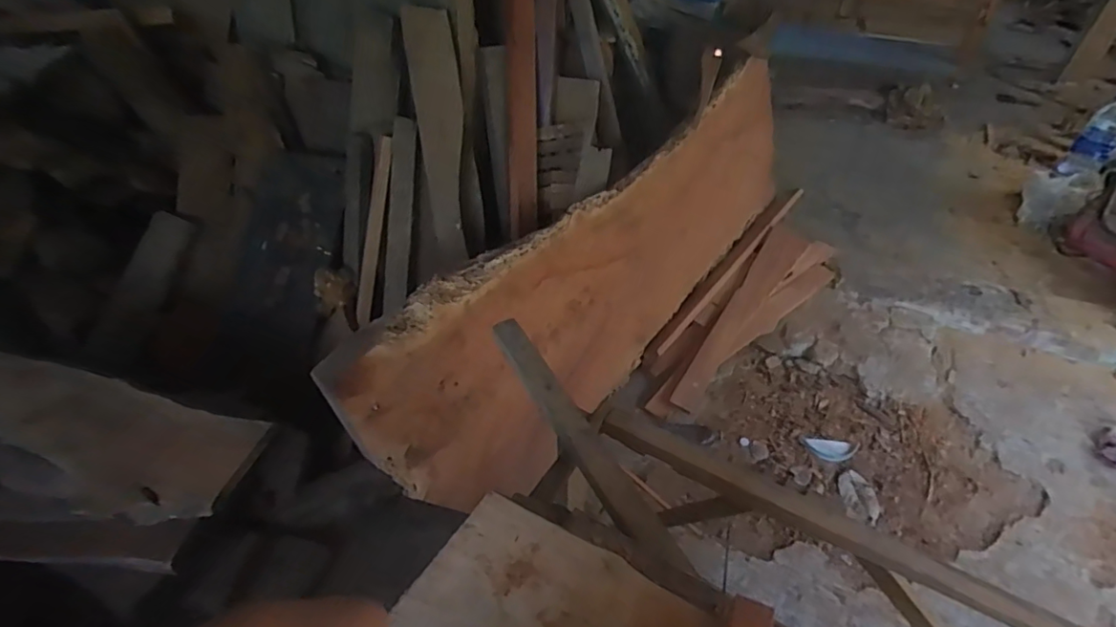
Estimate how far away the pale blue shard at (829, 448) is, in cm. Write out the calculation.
Edges: (800, 442), (857, 449)
Actual size: about 16.5 cm
Size in the image = sqrt((857 - 800)^2 + (449 - 442)^2) = 57 px
Focal length: about 560 px
Distance from the camera = focal length * actual size / size in the image = 560 * 16.5 / 57 = 162.1 cm
